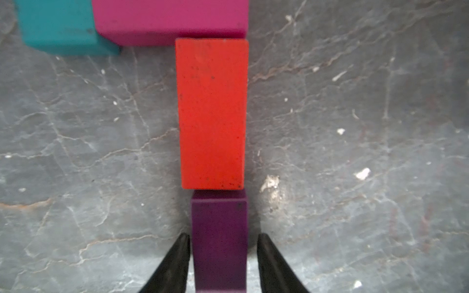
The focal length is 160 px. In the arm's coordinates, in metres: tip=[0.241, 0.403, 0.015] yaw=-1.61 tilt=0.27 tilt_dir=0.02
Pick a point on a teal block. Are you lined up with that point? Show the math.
Teal block: pixel (58, 25)
Going straight down, the gripper lands at: (228, 240)
Error right in the image ~ -0.067 m
Error up in the image ~ 0.099 m
Image right, in the arm's axes = (cos(yaw), sin(yaw)) = (cos(-1.61), sin(-1.61)) = (-0.039, -0.999)
Image up, in the arm's axes = (-sin(yaw), cos(yaw)) = (0.999, -0.039)
Move = error right * image right + error up * image up = -0.067 * (-0.039, -0.999) + 0.099 * (0.999, -0.039) = (0.102, 0.063) m
Target = tip + move = (0.241, 0.403) + (0.102, 0.063) = (0.343, 0.466) m
Length of the move = sqrt(0.102**2 + 0.063**2) = 0.120 m
Lined up (within 0.02 m)? 0.120 >= 0.02, so no
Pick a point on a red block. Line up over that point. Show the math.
Red block: pixel (212, 114)
Going straight down, the gripper lands at: (228, 240)
Error right in the image ~ -0.007 m
Error up in the image ~ 0.068 m
Image right, in the arm's axes = (cos(yaw), sin(yaw)) = (cos(-1.61), sin(-1.61)) = (-0.039, -0.999)
Image up, in the arm's axes = (-sin(yaw), cos(yaw)) = (0.999, -0.039)
Move = error right * image right + error up * image up = -0.007 * (-0.039, -0.999) + 0.068 * (0.999, -0.039) = (0.068, 0.004) m
Target = tip + move = (0.241, 0.403) + (0.068, 0.004) = (0.309, 0.407) m
Length of the move = sqrt(0.068**2 + 0.004**2) = 0.068 m
Already lined up (within 0.02 m)? 0.068 >= 0.02, so no
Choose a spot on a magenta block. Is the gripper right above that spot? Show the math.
Magenta block: pixel (169, 18)
Going straight down, the gripper lands at: (228, 240)
Error right in the image ~ -0.023 m
Error up in the image ~ 0.101 m
Image right, in the arm's axes = (cos(yaw), sin(yaw)) = (cos(-1.61), sin(-1.61)) = (-0.039, -0.999)
Image up, in the arm's axes = (-sin(yaw), cos(yaw)) = (0.999, -0.039)
Move = error right * image right + error up * image up = -0.023 * (-0.039, -0.999) + 0.101 * (0.999, -0.039) = (0.102, 0.019) m
Target = tip + move = (0.241, 0.403) + (0.102, 0.019) = (0.343, 0.422) m
Length of the move = sqrt(0.102**2 + 0.019**2) = 0.104 m
Lined up (within 0.02 m)? 0.104 >= 0.02, so no
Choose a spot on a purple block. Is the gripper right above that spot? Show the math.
Purple block: pixel (219, 217)
Going straight down, the gripper lands at: (228, 240)
Error right in the image ~ -0.004 m
Error up in the image ~ 0.024 m
Image right, in the arm's axes = (cos(yaw), sin(yaw)) = (cos(-1.61), sin(-1.61)) = (-0.039, -0.999)
Image up, in the arm's axes = (-sin(yaw), cos(yaw)) = (0.999, -0.039)
Move = error right * image right + error up * image up = -0.004 * (-0.039, -0.999) + 0.024 * (0.999, -0.039) = (0.024, 0.003) m
Target = tip + move = (0.241, 0.403) + (0.024, 0.003) = (0.265, 0.406) m
Length of the move = sqrt(0.024**2 + 0.003**2) = 0.024 m
Lined up (within 0.02 m)? 0.024 >= 0.02, so no
